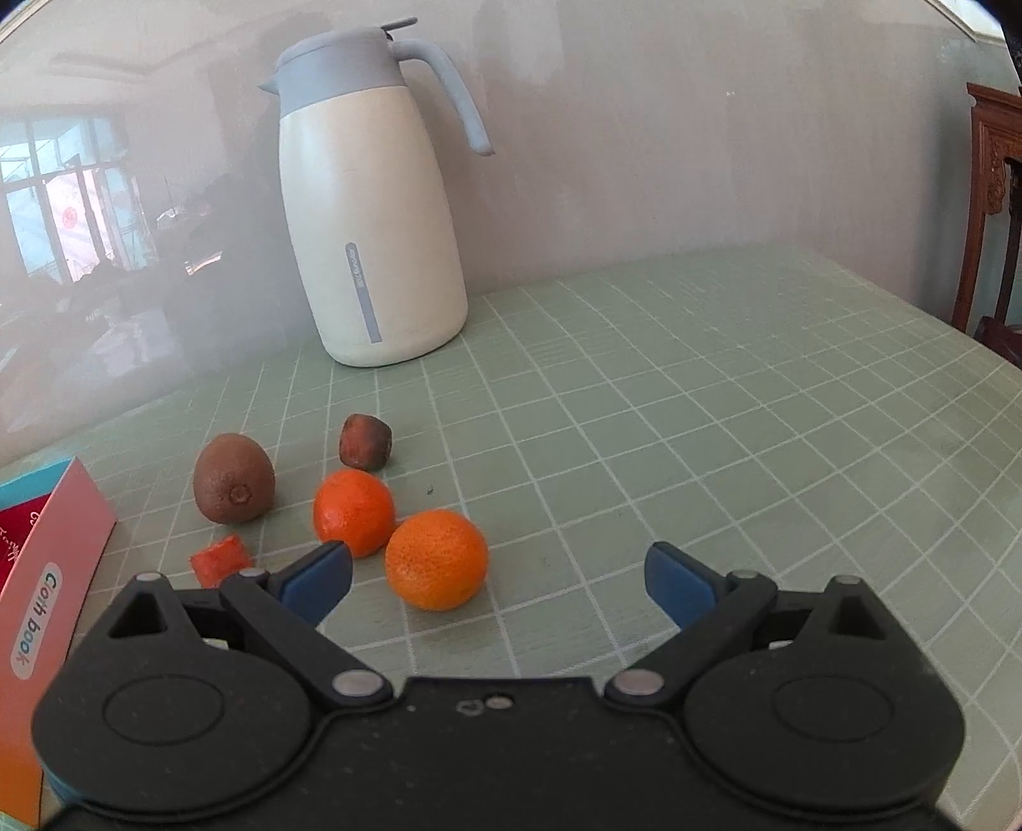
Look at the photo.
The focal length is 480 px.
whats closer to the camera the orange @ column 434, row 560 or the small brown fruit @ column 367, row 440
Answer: The orange
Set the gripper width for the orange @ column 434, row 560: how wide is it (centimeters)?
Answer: 3.8 cm
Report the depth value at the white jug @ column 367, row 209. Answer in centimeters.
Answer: 28.8 cm
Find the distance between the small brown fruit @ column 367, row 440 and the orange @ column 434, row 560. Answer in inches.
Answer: 4.0 in
